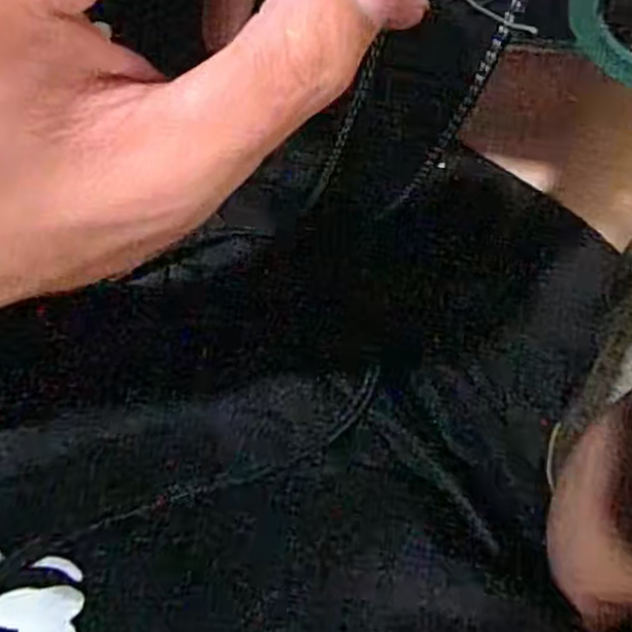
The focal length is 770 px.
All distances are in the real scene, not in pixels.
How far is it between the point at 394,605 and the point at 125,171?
0.303 m

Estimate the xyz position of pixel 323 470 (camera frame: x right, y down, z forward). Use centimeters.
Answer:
(0.5, 7.2, 39.2)

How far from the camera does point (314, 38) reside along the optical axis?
129 mm

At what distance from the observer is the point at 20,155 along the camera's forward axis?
0.437 ft

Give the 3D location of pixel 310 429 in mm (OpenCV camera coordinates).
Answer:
(-2, 53, 391)

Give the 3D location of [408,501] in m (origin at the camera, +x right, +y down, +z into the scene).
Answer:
(0.047, 0.088, 0.399)

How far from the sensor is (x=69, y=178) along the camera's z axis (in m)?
0.137

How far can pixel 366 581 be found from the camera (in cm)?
38.7

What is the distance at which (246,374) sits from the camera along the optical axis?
0.381 meters

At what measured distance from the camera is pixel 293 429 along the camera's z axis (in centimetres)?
38.9

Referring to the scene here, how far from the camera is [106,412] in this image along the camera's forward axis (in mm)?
351

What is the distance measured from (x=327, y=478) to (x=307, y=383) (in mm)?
45

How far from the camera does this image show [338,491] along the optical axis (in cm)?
39.3

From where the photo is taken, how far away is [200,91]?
0.135 m
